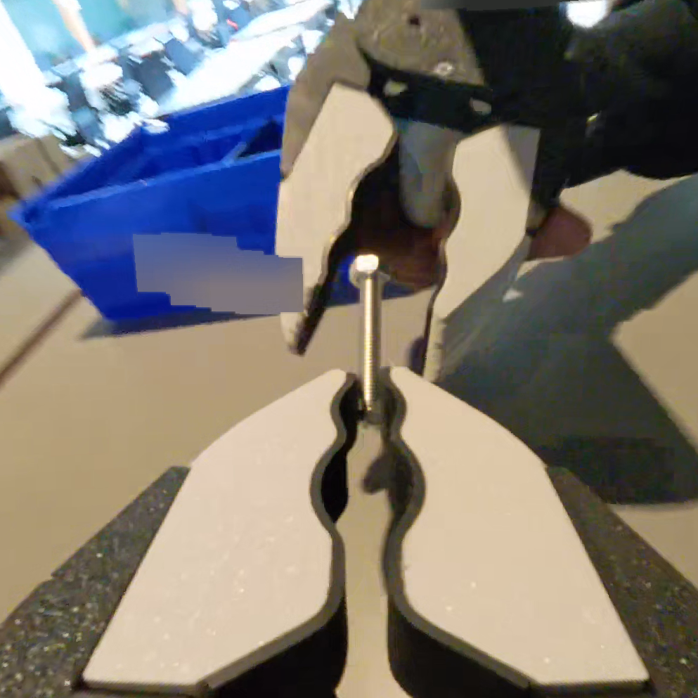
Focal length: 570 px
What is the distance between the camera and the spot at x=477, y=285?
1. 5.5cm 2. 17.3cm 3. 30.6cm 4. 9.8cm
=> 2.
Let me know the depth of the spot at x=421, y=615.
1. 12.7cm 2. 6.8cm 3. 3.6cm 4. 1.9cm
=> 2.
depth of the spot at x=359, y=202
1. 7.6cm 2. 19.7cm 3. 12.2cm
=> 2.
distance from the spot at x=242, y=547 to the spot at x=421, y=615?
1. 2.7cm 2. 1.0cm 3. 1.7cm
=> 1.
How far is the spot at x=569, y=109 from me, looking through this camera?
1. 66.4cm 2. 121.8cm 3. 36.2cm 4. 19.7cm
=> 4.
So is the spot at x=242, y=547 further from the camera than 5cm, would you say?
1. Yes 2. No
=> 1.
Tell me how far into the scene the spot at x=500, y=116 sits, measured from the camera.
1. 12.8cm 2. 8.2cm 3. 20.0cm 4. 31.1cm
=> 3.
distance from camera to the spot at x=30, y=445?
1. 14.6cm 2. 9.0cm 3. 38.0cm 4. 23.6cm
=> 3.
